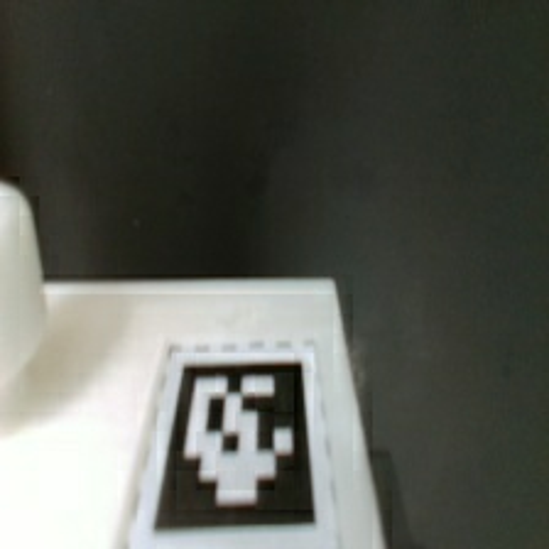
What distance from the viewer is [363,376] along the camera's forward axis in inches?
5.64

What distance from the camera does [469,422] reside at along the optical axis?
0.150 m

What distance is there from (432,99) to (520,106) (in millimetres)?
28

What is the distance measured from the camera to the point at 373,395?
0.477 ft

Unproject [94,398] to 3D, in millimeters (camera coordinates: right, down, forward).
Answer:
(-36, 14, 75)

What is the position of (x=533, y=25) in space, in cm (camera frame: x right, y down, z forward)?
(7.6, -4.1, 11.5)

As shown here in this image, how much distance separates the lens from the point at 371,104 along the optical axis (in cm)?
11.9

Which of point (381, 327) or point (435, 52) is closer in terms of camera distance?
point (435, 52)

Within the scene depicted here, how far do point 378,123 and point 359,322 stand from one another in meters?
0.040

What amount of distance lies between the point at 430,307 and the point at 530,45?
2.15 inches

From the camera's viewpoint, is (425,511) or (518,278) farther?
(425,511)

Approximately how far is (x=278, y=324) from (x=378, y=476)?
0.282ft

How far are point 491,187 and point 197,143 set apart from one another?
9.5 centimetres

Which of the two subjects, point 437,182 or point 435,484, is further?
point 435,484

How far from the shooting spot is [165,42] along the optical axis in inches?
4.47

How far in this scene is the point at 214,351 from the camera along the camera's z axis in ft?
0.270

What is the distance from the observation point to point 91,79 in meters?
0.116

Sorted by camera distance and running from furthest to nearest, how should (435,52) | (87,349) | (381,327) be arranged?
(381,327)
(435,52)
(87,349)

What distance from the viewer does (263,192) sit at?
12.5 centimetres

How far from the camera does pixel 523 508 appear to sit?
161mm

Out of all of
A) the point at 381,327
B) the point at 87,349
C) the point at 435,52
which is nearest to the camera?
the point at 87,349

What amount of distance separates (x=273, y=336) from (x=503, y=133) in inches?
3.44

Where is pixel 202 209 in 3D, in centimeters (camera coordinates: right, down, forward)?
(-2.5, -1.1, 12.6)
